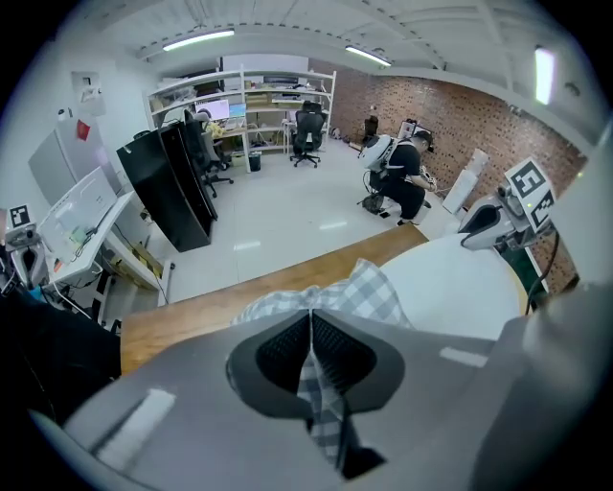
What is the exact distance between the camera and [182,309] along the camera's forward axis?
23.7 cm

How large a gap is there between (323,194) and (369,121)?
297.9cm

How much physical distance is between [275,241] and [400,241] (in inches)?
43.04

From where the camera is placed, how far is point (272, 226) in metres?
1.46

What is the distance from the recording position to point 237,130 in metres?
1.77

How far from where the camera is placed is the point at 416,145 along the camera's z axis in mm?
1129

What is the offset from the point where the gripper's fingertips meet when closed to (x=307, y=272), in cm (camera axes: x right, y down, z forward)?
(-1.3, 2.8, 23.5)

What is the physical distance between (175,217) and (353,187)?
2.30 metres

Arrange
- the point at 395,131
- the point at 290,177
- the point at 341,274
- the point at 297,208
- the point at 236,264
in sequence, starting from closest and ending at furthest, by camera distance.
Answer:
the point at 341,274, the point at 236,264, the point at 297,208, the point at 290,177, the point at 395,131

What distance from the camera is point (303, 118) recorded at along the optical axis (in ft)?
6.38

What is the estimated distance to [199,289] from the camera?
94.2 cm

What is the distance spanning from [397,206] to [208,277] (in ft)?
8.28

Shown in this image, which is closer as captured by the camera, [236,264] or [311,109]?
[236,264]

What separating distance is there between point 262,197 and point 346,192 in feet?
3.93

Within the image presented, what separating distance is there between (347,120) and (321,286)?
6393mm

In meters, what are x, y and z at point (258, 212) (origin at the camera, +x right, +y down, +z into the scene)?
(-0.591, -0.306, 1.588)

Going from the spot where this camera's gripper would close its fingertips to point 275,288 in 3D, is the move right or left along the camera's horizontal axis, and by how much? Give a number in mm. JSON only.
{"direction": "left", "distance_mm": 85}

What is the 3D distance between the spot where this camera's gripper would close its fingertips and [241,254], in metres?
1.25

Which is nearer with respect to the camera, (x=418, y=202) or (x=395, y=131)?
(x=418, y=202)

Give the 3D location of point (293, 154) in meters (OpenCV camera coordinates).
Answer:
(-0.363, -1.864, 2.937)

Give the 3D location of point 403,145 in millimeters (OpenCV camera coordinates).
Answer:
(898, -901, 1104)

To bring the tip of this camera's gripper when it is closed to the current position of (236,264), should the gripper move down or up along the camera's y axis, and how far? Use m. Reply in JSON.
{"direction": "down", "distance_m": 0.157}

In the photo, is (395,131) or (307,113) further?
(395,131)

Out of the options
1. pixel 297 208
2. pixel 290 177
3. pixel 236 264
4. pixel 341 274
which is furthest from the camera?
pixel 290 177

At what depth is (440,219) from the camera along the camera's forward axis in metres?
1.92

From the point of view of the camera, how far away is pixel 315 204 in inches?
70.07

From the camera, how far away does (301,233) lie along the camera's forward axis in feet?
4.71
